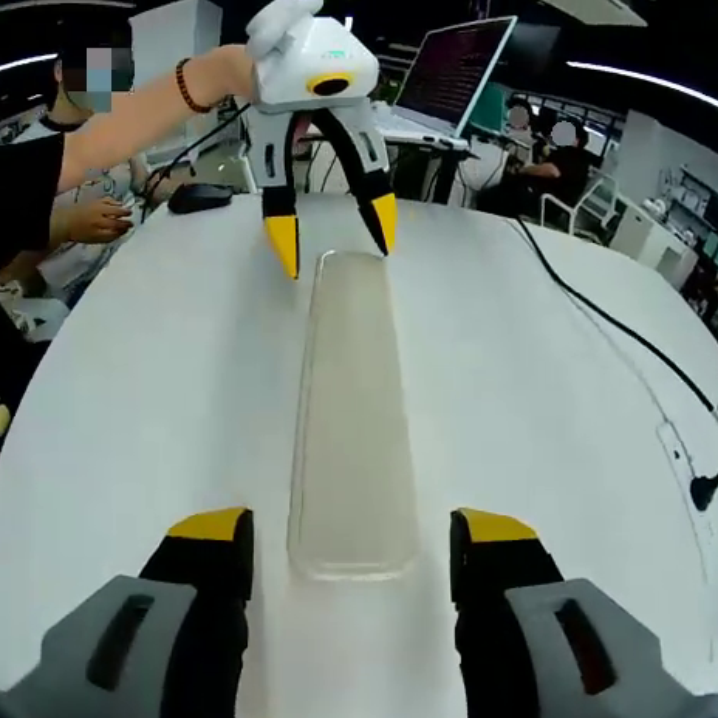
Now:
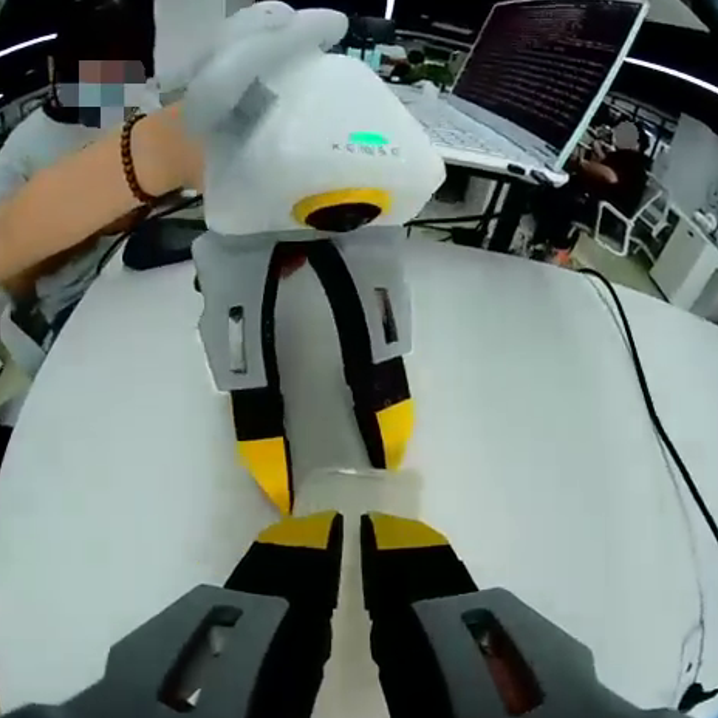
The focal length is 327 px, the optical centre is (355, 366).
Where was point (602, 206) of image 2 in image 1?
[544, 198]
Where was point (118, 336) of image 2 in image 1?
[176, 240]
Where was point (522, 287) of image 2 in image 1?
[446, 217]
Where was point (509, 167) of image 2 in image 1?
[424, 138]
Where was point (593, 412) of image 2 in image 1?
[502, 270]
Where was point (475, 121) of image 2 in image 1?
[410, 120]
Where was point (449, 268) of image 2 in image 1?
hidden
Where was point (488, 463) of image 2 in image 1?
[426, 278]
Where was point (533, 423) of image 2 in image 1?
[455, 267]
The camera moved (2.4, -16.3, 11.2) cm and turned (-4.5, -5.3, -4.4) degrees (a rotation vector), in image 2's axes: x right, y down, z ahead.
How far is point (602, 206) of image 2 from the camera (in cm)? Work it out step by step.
Same point in image 1: (544, 198)
Lens distortion: too large to triangulate
Estimated depth ≈ 118.1 cm
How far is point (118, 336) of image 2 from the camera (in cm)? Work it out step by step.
Same point in image 1: (176, 240)
Lens distortion: too large to triangulate
Estimated depth ≈ 21.3 cm
